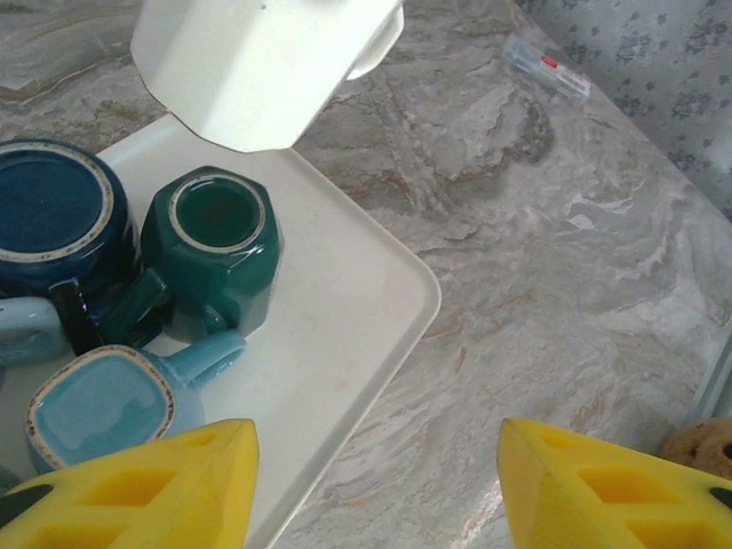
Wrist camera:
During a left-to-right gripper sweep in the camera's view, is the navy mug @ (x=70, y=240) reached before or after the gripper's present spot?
Before.

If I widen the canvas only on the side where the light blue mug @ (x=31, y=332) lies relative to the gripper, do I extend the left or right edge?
Left.

